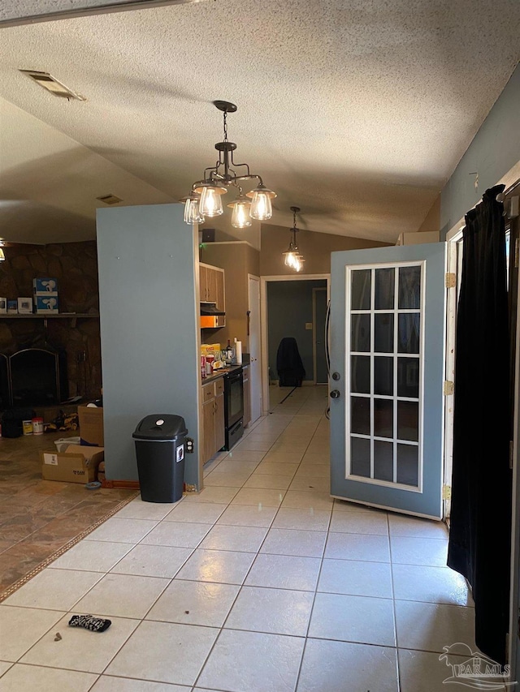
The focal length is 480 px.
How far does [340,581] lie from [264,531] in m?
0.76

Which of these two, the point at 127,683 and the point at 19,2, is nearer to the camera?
the point at 19,2

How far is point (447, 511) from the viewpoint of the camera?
3.51 m

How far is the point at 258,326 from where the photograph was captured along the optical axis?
7207 mm

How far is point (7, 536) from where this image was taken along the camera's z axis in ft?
11.0

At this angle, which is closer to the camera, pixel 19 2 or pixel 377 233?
pixel 19 2

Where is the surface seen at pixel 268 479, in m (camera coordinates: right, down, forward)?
(0.08, 1.24, 4.46)

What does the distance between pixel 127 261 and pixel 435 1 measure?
3222mm

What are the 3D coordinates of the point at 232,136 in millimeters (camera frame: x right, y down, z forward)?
(-187, -1438, 3295)

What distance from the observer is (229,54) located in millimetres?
2137

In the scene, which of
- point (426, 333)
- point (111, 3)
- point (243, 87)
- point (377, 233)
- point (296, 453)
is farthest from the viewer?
point (377, 233)

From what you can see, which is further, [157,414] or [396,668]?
[157,414]

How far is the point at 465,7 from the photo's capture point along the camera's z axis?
4.99ft

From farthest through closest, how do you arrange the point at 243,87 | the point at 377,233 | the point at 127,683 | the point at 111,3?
1. the point at 377,233
2. the point at 243,87
3. the point at 127,683
4. the point at 111,3

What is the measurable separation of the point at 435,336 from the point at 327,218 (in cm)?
294

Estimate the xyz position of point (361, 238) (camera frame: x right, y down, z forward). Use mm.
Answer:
(1484, -1574, 7047)

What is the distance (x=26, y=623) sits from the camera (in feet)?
7.91

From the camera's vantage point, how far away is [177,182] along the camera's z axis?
16.7 ft

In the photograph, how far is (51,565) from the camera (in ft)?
9.73

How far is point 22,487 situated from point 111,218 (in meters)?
2.55

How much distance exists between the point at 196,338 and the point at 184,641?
2401mm

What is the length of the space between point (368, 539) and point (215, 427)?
214 cm

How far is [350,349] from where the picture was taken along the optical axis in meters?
3.81
